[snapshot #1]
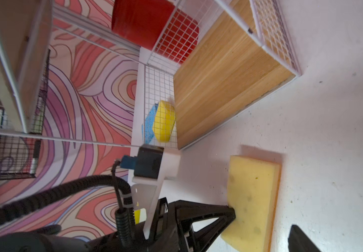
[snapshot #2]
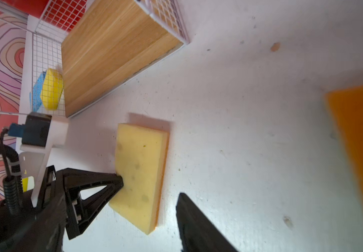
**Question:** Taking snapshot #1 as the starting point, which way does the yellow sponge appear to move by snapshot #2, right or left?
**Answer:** left

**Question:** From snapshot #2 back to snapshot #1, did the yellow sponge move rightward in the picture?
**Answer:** yes

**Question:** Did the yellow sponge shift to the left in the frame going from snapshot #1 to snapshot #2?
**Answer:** yes

